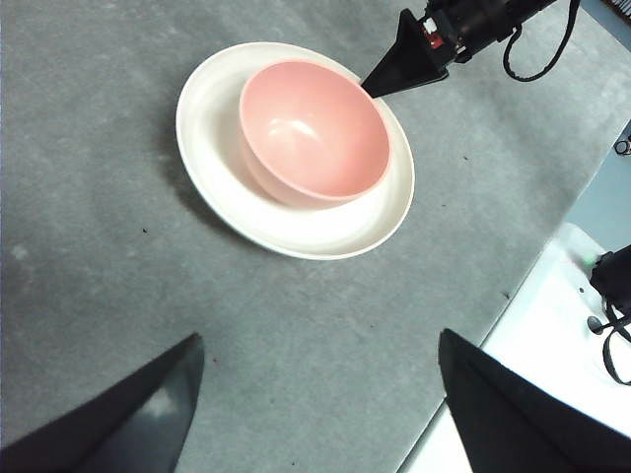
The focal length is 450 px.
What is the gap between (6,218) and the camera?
30.7 centimetres

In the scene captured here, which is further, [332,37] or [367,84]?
[332,37]

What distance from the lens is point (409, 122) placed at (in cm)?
50.1

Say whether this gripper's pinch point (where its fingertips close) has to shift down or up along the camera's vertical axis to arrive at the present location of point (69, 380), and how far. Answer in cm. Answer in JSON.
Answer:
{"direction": "down", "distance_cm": 5.9}

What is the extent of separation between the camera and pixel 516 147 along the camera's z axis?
550 millimetres

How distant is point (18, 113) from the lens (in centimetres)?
34.4

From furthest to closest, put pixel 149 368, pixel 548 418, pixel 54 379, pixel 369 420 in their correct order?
pixel 369 420, pixel 54 379, pixel 149 368, pixel 548 418

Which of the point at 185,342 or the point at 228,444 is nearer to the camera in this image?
the point at 185,342

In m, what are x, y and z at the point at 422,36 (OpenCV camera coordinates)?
(0.087, -0.175, 0.394)

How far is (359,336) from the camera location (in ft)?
1.19

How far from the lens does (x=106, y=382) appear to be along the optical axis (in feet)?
0.93

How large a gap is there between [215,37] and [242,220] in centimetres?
21.8

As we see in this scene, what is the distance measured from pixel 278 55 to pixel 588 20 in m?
0.66

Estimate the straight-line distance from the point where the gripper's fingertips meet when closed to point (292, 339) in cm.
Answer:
22.4

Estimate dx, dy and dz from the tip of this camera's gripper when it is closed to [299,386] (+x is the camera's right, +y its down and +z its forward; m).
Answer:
(-0.018, 0.079, 0.203)

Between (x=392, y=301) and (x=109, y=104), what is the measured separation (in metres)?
0.29

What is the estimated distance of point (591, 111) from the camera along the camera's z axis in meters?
0.65

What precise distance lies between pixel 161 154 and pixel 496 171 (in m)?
0.36

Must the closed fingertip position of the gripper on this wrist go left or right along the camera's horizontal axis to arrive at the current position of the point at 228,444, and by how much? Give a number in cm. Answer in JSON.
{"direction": "left", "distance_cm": 6.3}

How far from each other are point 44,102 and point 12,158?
5.7 cm

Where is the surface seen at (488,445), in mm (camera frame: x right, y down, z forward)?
(34, 43, 93)

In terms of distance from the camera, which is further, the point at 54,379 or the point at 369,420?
the point at 369,420

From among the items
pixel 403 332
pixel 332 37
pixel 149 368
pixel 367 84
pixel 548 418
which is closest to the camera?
pixel 548 418

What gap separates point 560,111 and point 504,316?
1.161 ft

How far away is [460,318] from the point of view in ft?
1.33

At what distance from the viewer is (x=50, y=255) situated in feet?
1.00

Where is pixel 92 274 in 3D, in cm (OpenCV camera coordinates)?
(-15.9, 2.6, 31.0)
